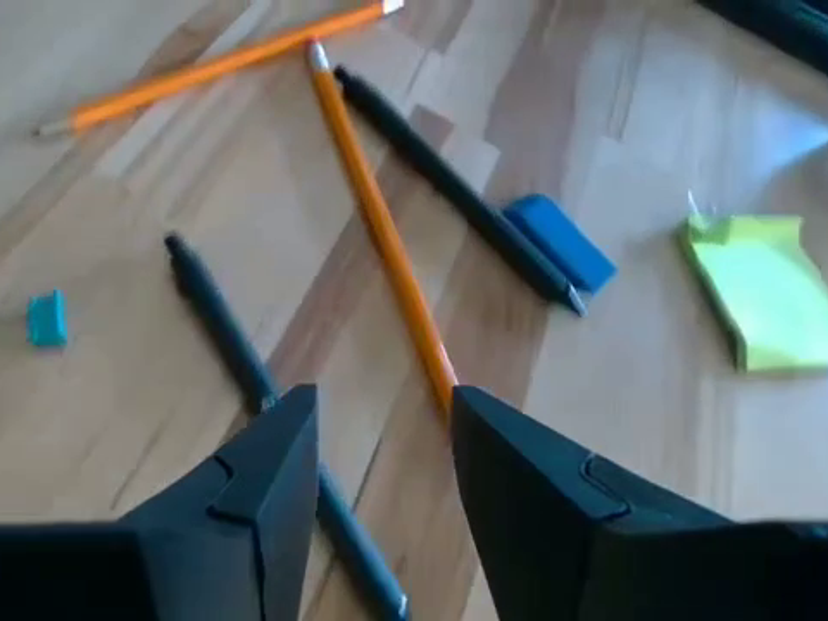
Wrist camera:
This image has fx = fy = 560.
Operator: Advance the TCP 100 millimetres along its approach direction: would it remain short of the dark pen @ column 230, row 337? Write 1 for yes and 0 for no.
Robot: 0
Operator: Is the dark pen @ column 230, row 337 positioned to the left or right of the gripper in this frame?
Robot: Left
